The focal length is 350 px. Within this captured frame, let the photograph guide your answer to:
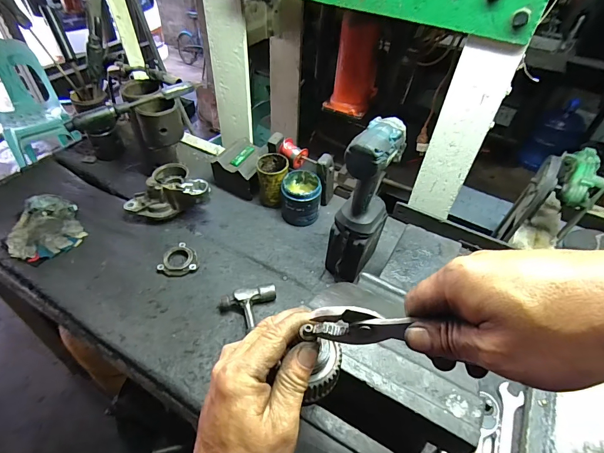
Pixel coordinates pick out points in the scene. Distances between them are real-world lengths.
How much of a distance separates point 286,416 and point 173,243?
0.615 m

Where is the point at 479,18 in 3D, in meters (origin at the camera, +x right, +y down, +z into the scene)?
(0.315, -0.371, 0.621)

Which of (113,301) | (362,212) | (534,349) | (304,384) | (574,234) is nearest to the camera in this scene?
(534,349)

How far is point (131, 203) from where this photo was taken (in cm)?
81.1

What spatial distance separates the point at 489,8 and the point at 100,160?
964 mm

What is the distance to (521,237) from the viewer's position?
93.3 cm

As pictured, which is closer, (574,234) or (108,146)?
(108,146)

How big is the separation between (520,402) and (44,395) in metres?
1.568

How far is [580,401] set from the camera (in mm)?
554

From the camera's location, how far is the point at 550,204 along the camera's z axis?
3.252 feet

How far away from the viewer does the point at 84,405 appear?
1.348 m

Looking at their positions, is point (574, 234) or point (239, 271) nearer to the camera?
point (239, 271)

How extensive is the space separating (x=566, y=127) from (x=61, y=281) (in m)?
2.797

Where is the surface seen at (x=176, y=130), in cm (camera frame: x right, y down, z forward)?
(-28.3, -21.6, 78.7)

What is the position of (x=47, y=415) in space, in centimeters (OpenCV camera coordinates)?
(-95.9, 71.1, 131.5)

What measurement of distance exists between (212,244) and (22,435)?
1.222 meters

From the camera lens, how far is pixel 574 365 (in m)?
0.160

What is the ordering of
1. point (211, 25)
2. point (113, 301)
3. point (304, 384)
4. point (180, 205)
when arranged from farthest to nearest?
point (211, 25) → point (180, 205) → point (113, 301) → point (304, 384)

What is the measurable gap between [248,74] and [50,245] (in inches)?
25.99

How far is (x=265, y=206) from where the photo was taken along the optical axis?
0.865 metres

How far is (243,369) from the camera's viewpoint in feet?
0.821

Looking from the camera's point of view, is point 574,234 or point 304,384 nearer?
point 304,384

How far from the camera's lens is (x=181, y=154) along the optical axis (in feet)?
3.306
